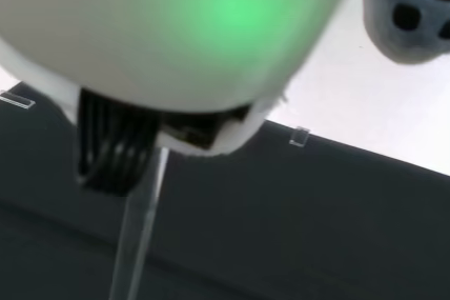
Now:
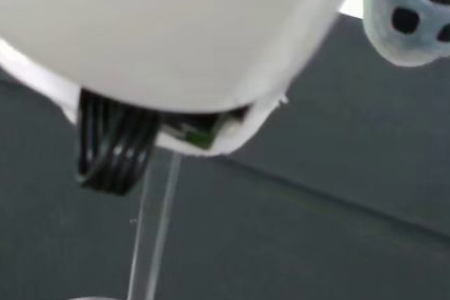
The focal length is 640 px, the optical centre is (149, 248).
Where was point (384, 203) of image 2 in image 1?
out of view
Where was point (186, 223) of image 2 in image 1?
out of view
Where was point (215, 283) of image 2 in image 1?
out of view
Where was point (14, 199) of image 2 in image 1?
out of view
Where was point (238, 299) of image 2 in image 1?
out of view
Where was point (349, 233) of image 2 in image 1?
out of view
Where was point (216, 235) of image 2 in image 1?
out of view
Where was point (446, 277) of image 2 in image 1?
out of view
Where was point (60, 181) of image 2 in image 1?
out of view
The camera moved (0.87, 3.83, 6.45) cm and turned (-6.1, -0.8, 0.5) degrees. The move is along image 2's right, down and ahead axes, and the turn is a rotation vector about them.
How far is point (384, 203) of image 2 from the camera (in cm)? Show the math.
In image 1: out of view, so can't triangulate
Depth by eye ≈ 49.7 cm
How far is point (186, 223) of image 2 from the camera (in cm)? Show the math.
In image 1: out of view, so can't triangulate
Depth by eye ≈ 45.5 cm
